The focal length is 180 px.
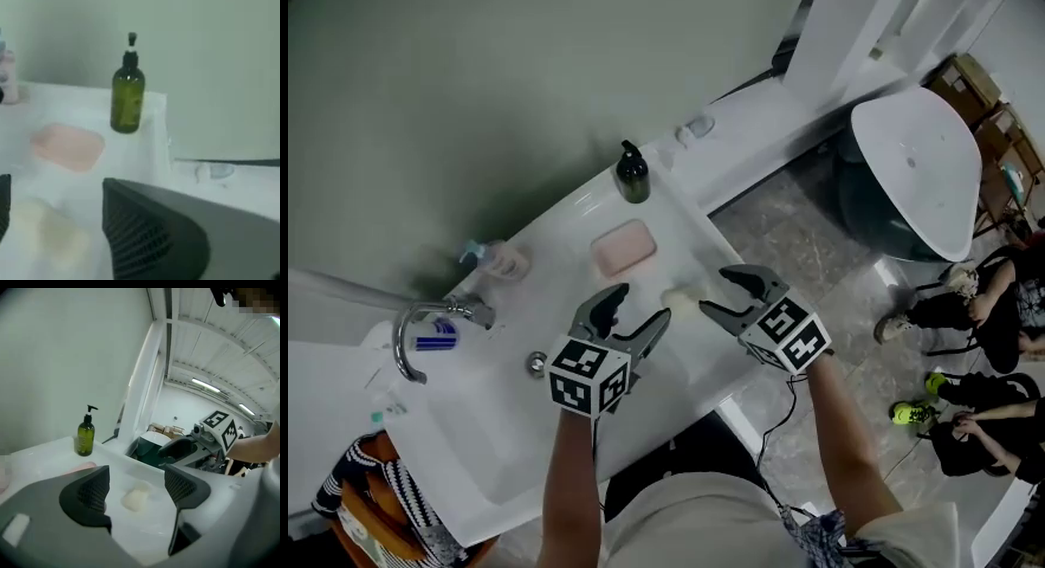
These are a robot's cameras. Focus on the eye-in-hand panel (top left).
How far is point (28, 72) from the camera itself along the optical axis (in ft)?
1.754

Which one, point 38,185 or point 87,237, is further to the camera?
point 38,185

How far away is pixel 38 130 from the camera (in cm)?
33.3

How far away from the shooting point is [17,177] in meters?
0.237

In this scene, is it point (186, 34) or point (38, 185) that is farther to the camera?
point (186, 34)

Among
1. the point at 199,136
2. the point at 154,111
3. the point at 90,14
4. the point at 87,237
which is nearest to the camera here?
the point at 87,237

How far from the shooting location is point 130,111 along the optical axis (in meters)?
0.336

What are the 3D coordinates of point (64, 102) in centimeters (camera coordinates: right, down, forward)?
(-16.9, -8.2, 38.8)

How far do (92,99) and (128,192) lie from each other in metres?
0.338

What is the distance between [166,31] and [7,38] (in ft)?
1.820

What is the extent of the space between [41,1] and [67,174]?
535 mm

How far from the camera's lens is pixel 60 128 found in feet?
1.004

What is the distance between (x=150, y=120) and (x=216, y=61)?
0.340 meters

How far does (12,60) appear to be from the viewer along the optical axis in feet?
0.990

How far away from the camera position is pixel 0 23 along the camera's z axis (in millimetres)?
409

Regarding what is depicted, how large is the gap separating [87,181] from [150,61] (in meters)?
0.428

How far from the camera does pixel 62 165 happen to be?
270mm

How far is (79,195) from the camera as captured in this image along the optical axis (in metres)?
0.237

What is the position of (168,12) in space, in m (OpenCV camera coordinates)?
(0.110, -0.344, 0.457)

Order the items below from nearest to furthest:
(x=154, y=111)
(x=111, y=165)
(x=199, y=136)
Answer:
(x=111, y=165)
(x=154, y=111)
(x=199, y=136)

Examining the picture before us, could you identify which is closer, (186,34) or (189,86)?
(186,34)

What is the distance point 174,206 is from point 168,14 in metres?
0.541

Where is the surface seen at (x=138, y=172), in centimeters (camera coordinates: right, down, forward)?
(-0.1, 4.7, 28.6)
